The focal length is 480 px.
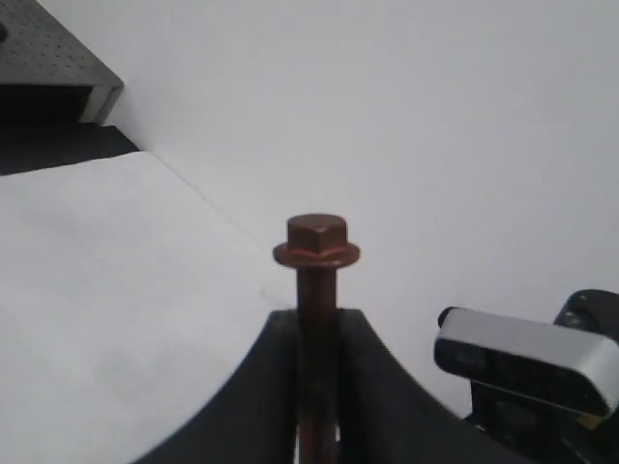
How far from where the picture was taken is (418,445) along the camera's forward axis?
0.064 m

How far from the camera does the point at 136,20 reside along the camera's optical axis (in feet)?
2.341

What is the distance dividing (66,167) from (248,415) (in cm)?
62.0

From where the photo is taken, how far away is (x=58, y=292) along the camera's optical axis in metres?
0.468

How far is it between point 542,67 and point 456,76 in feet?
0.306

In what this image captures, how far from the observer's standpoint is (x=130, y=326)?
490 millimetres

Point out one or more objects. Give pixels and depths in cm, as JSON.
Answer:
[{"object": "copper-coloured metal bolt", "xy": [316, 243], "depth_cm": 10.1}]

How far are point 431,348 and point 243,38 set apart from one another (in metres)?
0.509

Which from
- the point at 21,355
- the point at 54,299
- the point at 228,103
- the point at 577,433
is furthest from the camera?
the point at 228,103

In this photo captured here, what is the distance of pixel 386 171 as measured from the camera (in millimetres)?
642

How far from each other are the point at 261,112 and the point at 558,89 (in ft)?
1.236

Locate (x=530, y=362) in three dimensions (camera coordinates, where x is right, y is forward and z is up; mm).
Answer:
(97, 213, -67)

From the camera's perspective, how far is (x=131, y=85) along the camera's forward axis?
2.435ft

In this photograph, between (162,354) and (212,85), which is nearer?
(162,354)

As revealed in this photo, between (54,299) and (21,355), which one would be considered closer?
(21,355)

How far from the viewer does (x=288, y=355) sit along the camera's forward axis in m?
0.093

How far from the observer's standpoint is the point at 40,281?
46.4 centimetres

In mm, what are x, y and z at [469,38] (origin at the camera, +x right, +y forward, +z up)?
(190, 573, 207)
